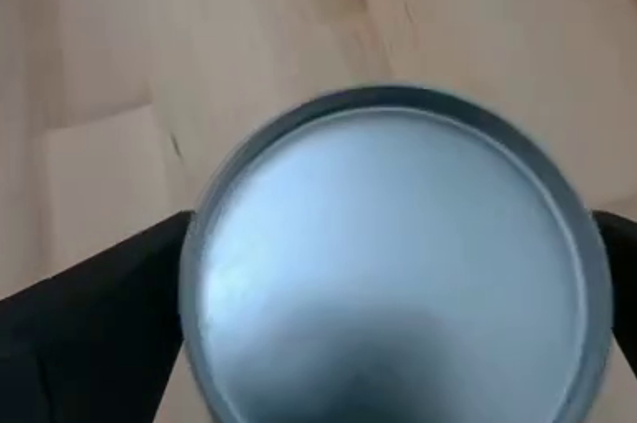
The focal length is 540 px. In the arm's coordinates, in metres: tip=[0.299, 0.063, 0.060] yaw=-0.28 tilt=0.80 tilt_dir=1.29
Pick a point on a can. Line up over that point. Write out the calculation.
Can: at (396, 283)
Where the gripper would land: (403, 230)
Offset right in the picture ≈ -0.004 m
Offset up in the picture ≈ -0.015 m
Picture right, in the arm's axes = (cos(yaw), sin(yaw)) = (cos(-0.28), sin(-0.28)) = (0.961, -0.276)
Picture up, in the arm's axes = (-sin(yaw), cos(yaw)) = (0.276, 0.961)
Move = offset right × picture right + offset up × picture up = -0.004 × (0.961, -0.276) + (-0.015) × (0.276, 0.961) = (-0.008, -0.013) m
Target = tip + move = (0.299, 0.063) + (-0.008, -0.013) = (0.291, 0.050) m
Length of the move = √((-0.008)² + (-0.013)²) = 0.015 m
Lined up already (within 0.02 m)? 0.015 < 0.02, so yes
